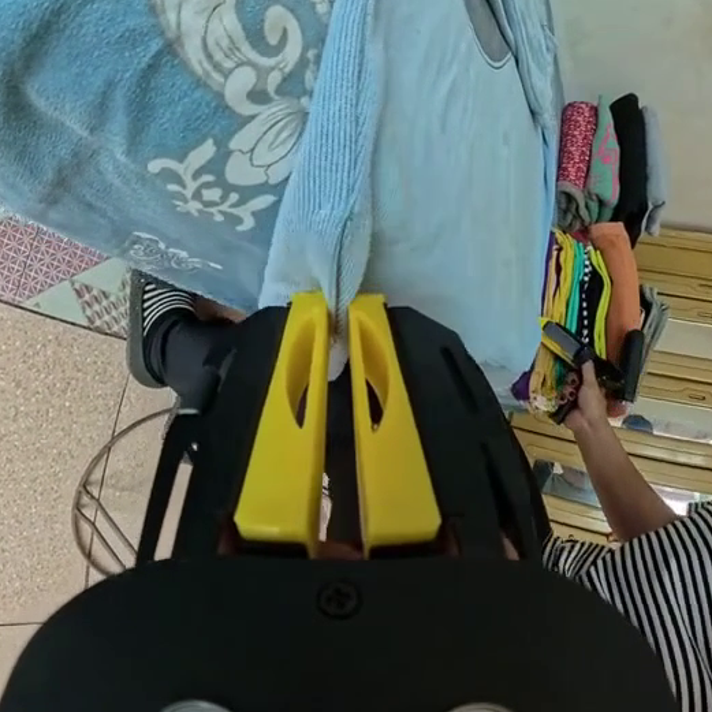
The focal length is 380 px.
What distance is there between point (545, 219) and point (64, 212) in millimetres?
836

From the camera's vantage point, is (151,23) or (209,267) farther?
(209,267)

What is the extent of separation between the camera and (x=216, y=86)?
0.338ft

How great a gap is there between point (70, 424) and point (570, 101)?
179.5 cm

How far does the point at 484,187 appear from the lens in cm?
33.8

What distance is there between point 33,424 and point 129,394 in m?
0.21

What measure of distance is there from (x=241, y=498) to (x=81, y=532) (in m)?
0.90

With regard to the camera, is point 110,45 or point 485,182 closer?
point 110,45

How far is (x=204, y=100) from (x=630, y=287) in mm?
973

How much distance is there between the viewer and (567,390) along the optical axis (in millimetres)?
806

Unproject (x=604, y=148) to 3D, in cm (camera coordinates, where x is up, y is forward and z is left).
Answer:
(61.5, 93.2, -79.0)

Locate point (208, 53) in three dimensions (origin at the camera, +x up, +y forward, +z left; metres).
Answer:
(0.096, 0.092, 0.047)

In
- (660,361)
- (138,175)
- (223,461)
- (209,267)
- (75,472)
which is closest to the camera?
(223,461)

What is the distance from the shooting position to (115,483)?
715 mm

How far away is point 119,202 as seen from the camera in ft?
0.57

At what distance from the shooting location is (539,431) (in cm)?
180.1

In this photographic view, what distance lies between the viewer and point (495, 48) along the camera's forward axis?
340 millimetres

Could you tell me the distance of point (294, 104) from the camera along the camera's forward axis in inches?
4.95

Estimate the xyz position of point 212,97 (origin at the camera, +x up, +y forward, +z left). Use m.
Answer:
(0.088, 0.106, 0.049)

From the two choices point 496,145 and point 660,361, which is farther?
point 660,361

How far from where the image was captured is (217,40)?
90mm

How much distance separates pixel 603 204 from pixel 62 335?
1439mm

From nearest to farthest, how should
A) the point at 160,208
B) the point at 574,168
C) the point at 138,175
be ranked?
the point at 138,175 < the point at 160,208 < the point at 574,168
